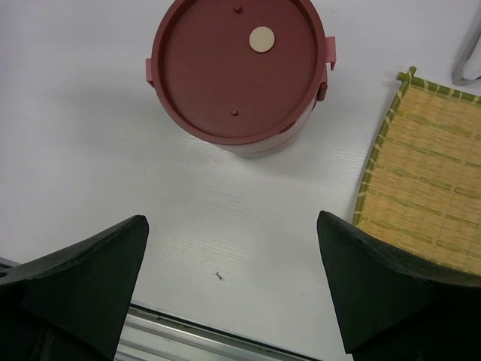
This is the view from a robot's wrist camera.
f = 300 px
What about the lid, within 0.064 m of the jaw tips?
no
